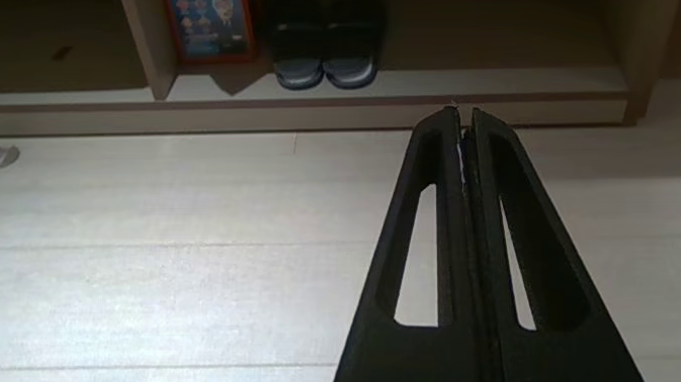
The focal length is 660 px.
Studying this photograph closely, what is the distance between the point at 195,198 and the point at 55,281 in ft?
0.747

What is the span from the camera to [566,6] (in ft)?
4.059

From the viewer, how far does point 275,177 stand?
1.081m

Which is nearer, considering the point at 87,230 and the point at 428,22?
the point at 87,230

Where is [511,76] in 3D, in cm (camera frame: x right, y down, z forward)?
(29.4, -19.8, 110.2)

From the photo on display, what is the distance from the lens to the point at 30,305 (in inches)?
37.25

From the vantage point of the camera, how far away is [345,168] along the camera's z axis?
1083 millimetres

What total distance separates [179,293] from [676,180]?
30.47 inches

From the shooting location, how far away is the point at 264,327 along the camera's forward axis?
888 mm

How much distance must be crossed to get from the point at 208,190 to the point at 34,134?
14.13 inches

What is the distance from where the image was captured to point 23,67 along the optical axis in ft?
4.031

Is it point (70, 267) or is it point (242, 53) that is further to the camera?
point (242, 53)

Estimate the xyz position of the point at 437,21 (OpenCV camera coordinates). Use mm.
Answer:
(187, -326, 1237)

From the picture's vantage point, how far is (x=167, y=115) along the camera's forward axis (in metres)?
1.145

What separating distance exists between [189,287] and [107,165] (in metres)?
0.314

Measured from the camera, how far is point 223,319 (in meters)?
0.902

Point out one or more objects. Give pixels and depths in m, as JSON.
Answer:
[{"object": "shoe shelf", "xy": [403, 87], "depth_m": 1.107}]

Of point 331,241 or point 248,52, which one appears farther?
point 248,52
